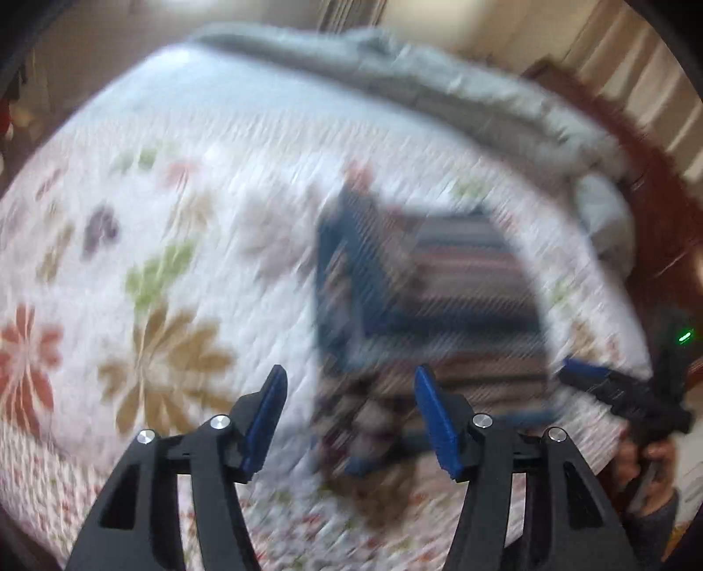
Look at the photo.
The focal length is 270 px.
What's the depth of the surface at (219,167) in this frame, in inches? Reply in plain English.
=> The range from the camera to the surface at (219,167) is 12.5 inches.
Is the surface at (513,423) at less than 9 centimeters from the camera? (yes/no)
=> No
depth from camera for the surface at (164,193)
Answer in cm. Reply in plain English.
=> The camera sees the surface at (164,193) at a depth of 27.1 centimeters.
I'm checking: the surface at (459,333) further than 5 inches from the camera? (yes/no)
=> Yes
